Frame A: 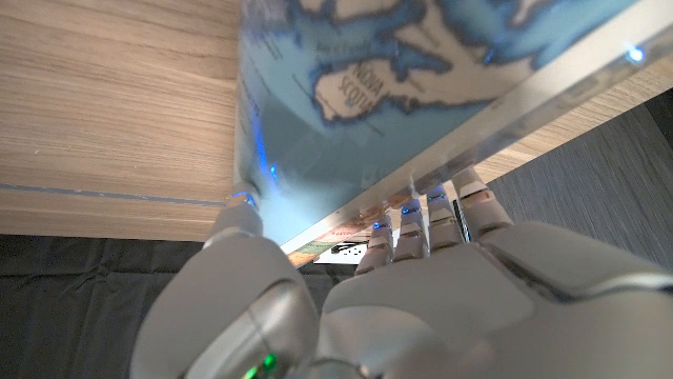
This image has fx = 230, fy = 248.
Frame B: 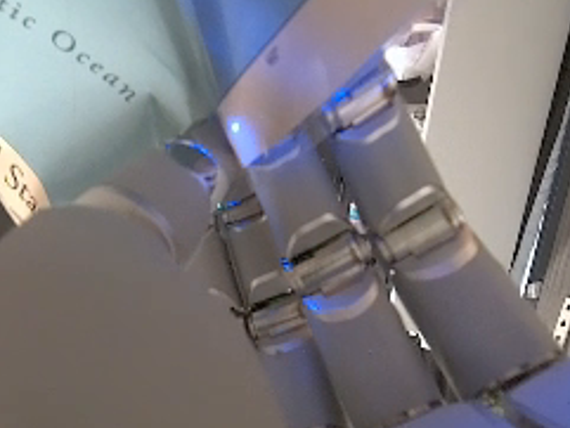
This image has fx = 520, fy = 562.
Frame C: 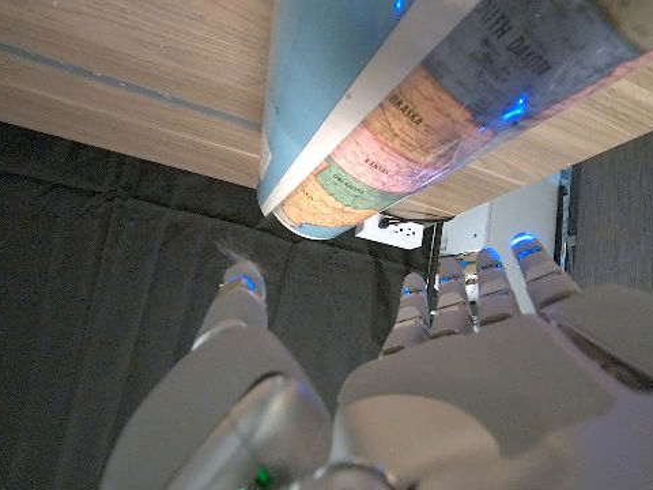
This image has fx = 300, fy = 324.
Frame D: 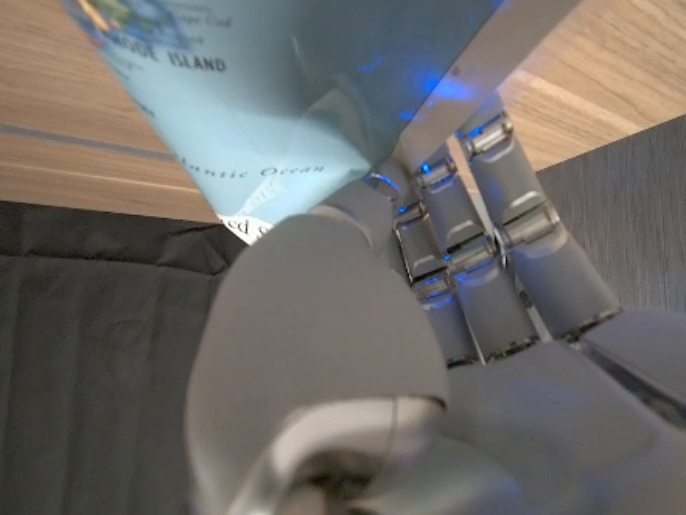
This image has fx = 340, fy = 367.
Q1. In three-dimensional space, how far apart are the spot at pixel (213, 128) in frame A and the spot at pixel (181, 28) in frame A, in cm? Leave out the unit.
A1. 8.9

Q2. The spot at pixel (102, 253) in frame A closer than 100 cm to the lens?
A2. yes

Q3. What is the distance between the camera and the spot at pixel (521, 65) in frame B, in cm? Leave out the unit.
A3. 183.9

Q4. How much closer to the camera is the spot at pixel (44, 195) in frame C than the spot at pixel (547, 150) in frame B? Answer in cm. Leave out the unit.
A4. 115.8

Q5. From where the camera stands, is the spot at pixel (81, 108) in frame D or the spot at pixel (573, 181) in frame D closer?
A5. spot at pixel (81, 108) in frame D

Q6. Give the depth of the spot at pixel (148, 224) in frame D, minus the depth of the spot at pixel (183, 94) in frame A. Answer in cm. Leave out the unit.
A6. 46.7

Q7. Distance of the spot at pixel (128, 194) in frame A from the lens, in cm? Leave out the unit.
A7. 33.4

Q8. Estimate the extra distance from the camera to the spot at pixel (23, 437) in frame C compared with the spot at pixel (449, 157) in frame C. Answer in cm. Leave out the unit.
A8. 53.7

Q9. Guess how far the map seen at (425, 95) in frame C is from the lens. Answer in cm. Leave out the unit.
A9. 11.4

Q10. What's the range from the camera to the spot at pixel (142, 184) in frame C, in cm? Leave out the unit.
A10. 72.7

